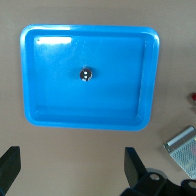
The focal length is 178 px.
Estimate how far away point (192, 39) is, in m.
0.44
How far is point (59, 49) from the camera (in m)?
0.46
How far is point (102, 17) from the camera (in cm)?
43.3
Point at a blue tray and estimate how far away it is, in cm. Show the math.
Position in the image: (41, 111)
Endpoints: (22, 75), (154, 79)
Span in pixels = √((154 - 22)² + (79 - 75)²) = 132 px
Real span ≈ 33.7 cm
Distance = focal length · real span / span in pixels = 178 · 33.7 / 132 = 45.4 cm
